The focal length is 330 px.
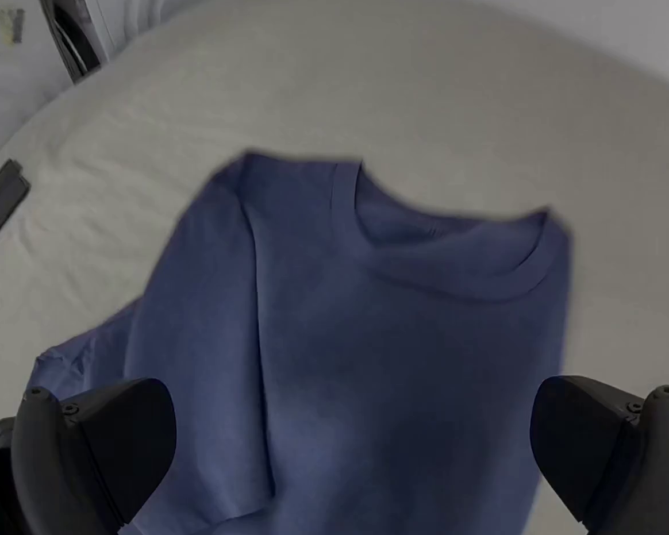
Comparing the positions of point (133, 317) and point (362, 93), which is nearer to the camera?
point (133, 317)

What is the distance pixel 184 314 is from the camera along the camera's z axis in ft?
0.664

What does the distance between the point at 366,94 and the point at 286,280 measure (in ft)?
0.729

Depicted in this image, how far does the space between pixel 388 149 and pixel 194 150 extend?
0.189m

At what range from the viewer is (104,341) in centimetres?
20.0

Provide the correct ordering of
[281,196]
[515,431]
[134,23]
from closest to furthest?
[515,431] < [281,196] < [134,23]

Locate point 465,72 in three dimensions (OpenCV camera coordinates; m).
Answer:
(0.160, -0.236, 0.327)

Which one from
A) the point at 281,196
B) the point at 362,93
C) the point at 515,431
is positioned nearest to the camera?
the point at 515,431

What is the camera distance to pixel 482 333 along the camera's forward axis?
7.23 inches

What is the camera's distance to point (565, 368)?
170mm

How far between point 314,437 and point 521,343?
134 mm

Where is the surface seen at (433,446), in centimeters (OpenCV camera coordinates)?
(5.3, 10.2, 16.0)

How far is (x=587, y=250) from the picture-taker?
0.204m

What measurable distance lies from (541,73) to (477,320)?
380mm

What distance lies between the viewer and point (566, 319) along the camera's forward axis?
0.184 metres

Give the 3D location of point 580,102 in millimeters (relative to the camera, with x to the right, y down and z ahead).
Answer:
(312, -199, 295)

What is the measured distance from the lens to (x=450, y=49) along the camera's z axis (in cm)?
35.9

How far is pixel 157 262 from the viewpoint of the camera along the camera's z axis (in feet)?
0.724

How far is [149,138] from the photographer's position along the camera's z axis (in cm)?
30.9

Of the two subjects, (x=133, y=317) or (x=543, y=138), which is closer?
(x=133, y=317)

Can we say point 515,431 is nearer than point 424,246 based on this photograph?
Yes

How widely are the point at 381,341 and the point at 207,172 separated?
208 mm

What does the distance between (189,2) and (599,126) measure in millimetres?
1003
